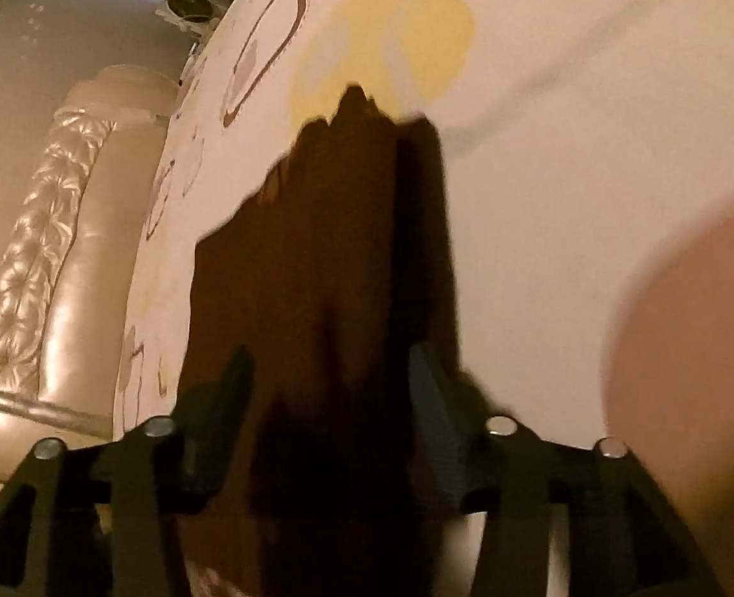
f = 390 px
the padded headboard @ (46, 250) vs the surface at (396, 91) nearer camera: surface at (396, 91)
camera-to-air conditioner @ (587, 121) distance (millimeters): Air conditioner not visible
